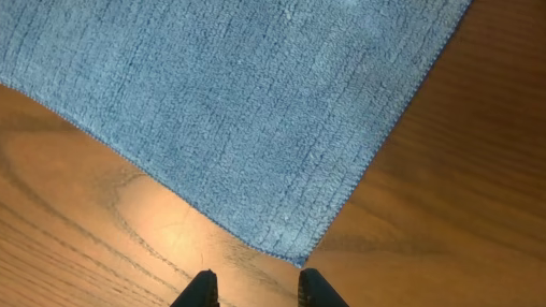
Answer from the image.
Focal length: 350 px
Compute the depth of point (171, 74) in camera coordinates. Answer: 20.4 centimeters
How far off is point (6, 72) from whoever took this picture? Answer: 22.3 centimeters
How far is point (252, 122) located from point (171, 74)? Answer: 5.6 centimeters
What's the distance to point (183, 87) from the camera position? Answer: 20.4 centimeters
Tell me the distance between the camera and point (207, 264). Answer: 20.9 centimeters
